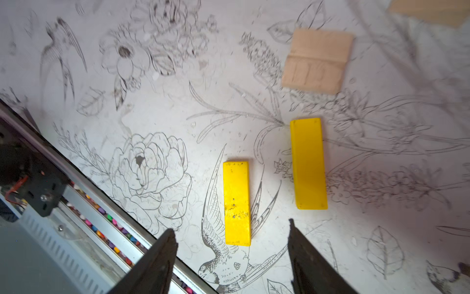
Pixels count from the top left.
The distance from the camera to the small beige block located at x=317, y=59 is 7.0 inches.
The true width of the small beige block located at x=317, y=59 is 2.3 inches.
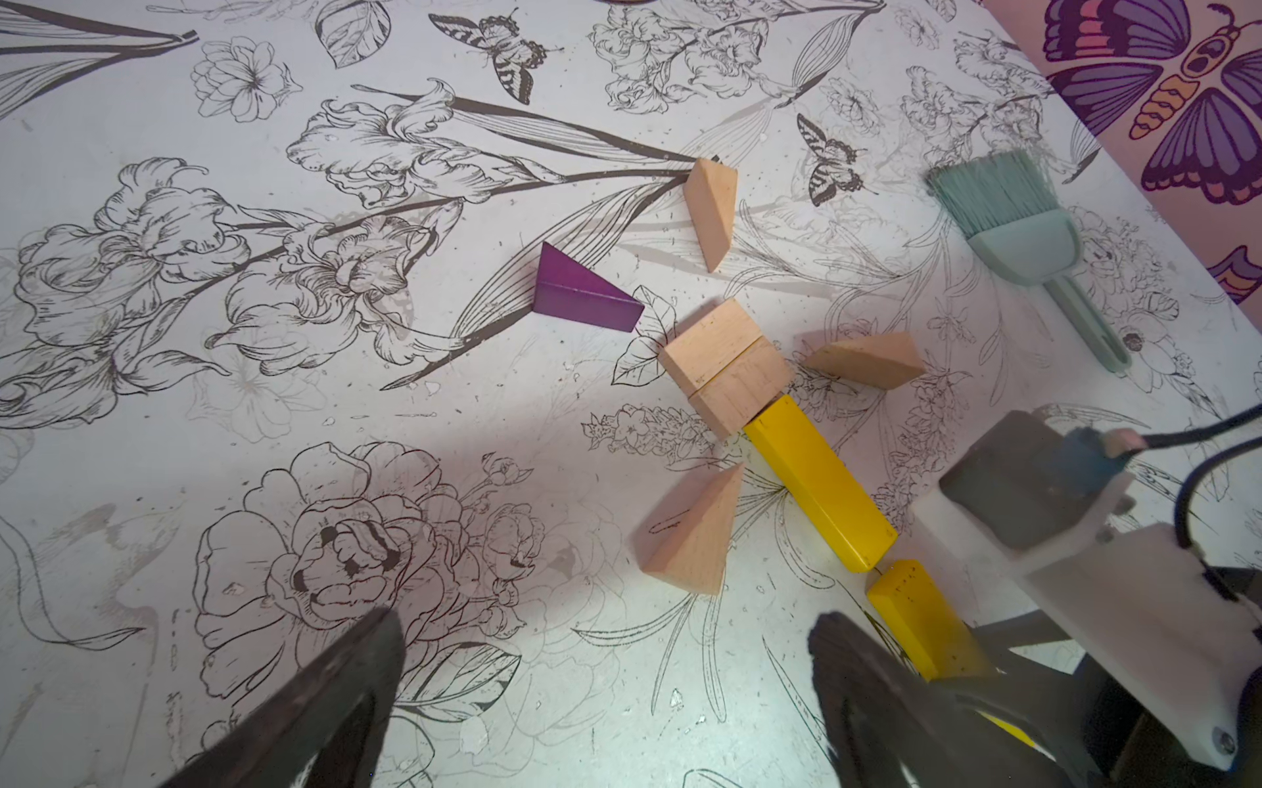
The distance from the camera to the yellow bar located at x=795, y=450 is 9.6 inches.
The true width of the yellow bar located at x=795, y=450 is 1.3 inches.
